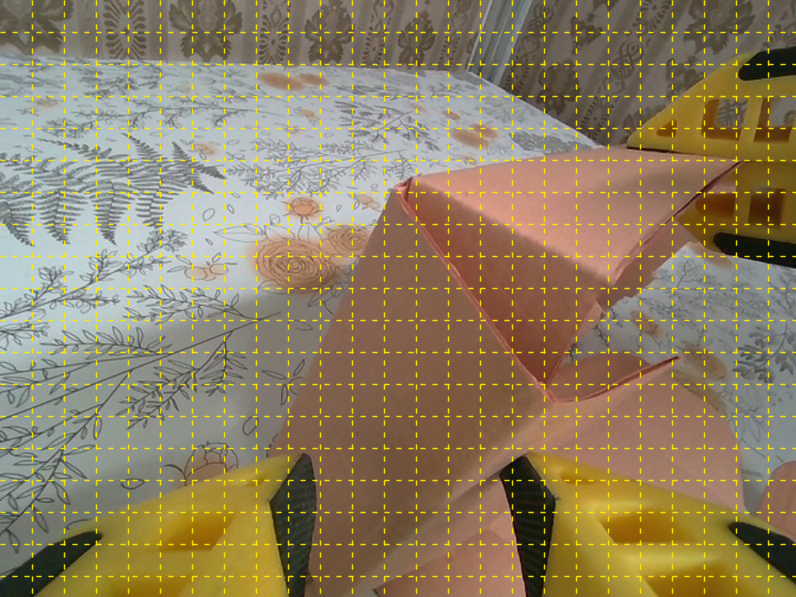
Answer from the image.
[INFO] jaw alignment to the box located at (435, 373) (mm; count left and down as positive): [-4, -25]
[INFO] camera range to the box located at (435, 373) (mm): 81
